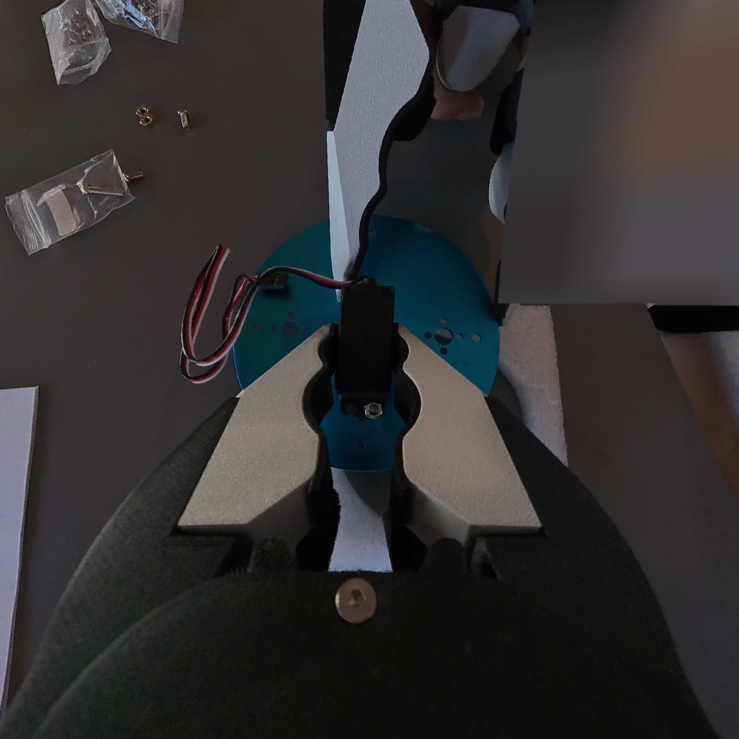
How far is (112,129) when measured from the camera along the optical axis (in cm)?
20.0

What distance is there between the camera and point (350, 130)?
0.120m

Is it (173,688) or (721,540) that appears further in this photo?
(721,540)

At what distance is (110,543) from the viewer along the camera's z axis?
0.062 m

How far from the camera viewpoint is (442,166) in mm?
191

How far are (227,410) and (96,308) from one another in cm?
14.9

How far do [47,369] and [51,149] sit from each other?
13.4 centimetres

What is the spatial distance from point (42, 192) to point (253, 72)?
142 mm

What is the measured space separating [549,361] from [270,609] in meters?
0.161

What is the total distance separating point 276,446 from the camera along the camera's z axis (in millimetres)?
81

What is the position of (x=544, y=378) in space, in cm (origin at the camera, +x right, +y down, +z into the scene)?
(8.5, 0.4, 16.7)

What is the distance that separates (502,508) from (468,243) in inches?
6.02

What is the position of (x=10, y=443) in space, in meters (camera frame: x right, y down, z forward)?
(-0.178, 0.036, 0.171)

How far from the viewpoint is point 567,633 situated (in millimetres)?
48

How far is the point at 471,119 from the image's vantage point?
0.195 m

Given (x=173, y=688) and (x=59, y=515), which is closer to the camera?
(x=173, y=688)

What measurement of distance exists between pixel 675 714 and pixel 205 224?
0.231 m

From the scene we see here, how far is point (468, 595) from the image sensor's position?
0.169 ft

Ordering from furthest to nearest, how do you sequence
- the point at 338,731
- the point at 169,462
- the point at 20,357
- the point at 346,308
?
the point at 20,357
the point at 346,308
the point at 169,462
the point at 338,731

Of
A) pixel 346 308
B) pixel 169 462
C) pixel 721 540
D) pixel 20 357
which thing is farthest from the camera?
pixel 20 357

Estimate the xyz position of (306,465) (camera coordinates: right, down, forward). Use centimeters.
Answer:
(-1.4, 2.1, 7.6)

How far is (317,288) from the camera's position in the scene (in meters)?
0.161

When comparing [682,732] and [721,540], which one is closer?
[682,732]
